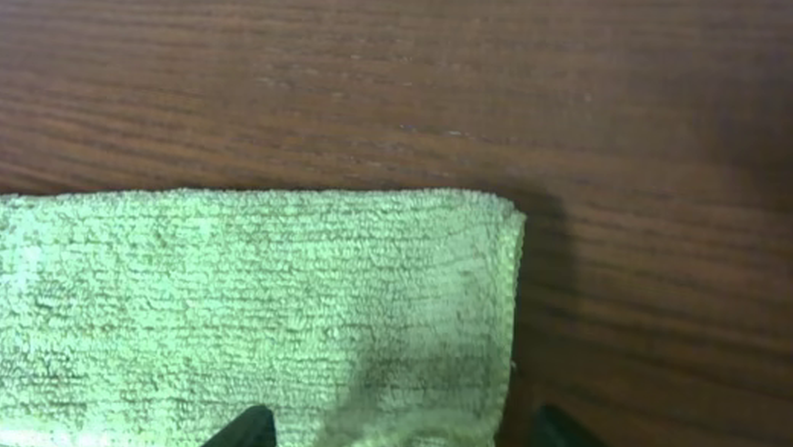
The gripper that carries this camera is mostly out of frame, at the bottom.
Relative to the gripper, the cloth located at (127, 313) is on the left.
Counting only the direction the gripper points, the cloth located at (127, 313) is ahead of the jaw tips by 42 mm.
